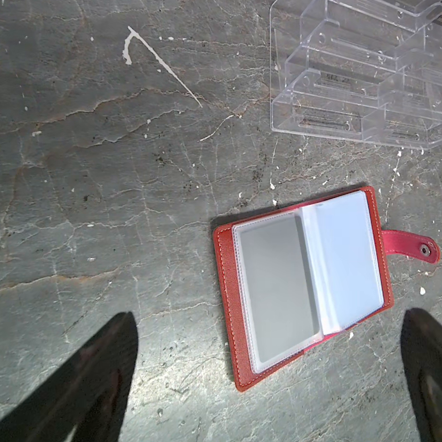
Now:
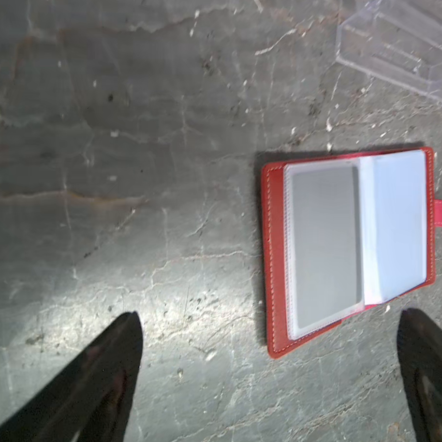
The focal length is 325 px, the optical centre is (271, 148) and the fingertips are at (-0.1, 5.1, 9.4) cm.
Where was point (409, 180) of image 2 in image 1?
[352, 219]
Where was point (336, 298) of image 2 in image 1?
[294, 332]
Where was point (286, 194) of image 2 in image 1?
[236, 249]
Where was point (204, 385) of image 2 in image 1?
[183, 422]
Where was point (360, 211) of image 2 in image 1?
[307, 253]
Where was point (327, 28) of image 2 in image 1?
[261, 107]
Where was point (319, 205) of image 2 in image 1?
[268, 254]
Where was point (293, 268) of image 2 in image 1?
[249, 311]
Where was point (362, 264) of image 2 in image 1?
[316, 298]
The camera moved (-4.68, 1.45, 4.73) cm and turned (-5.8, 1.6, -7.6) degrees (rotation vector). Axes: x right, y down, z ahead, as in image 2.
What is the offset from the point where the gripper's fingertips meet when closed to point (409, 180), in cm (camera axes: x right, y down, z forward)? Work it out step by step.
Match in image 1: (352, 219)
Lens distortion: small
With the camera's turn undone = (352, 219) rotated by (5.8, -1.6, 7.6) degrees = (333, 194)
Disparity in x = 333 - 409 = -76 px
Pixels from centre = 333 - 271 = 62 px
Depth = (focal length * move right - pixels from centre * move ahead) / disparity = (325 * (-4.68) - 62 * 4.73) / (-76) = (-1521 - 293.26) / (-76) = -1814.26 / (-76) = 23.9 cm
Right of the camera = (x - centre x) * depth / focal length = (409 - 271) * 23.9 / 325 = 10.1 cm
Down from the camera = (y - centre y) * depth / focal length = (180 - 148) * 23.9 / 325 = 2.4 cm
Offset = (right, down, depth) - fingertips = (10.1, 2.4, 23.9) - (-0.1, 5.1, 9.4) = (10.2, -2.7, 14.5) cm
Between the fingers? no
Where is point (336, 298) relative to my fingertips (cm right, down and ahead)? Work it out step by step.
Match in image 1: (294, 332)
Lens distortion: small
With the camera's turn undone = (294, 332) rotated by (5.8, -1.6, 7.6) degrees = (263, 292)
Disparity in x = 263 - 336 = -73 px
Pixels from centre = 263 - 271 = -8 px
Depth = (focal length * move right - pixels from centre * move ahead) / disparity = (325 * (-4.68) - (-8) * 4.73) / (-73) = (-1521 - (-37.84)) / (-73) = -1483.16 / (-73) = 20.3 cm
Right of the camera: about 4.0 cm
Down from the camera: about 8.8 cm
Offset = (right, down, depth) - fingertips = (4.0, 8.8, 20.3) - (-0.1, 5.1, 9.4) = (4.1, 3.7, 10.9) cm
Between the fingers? no
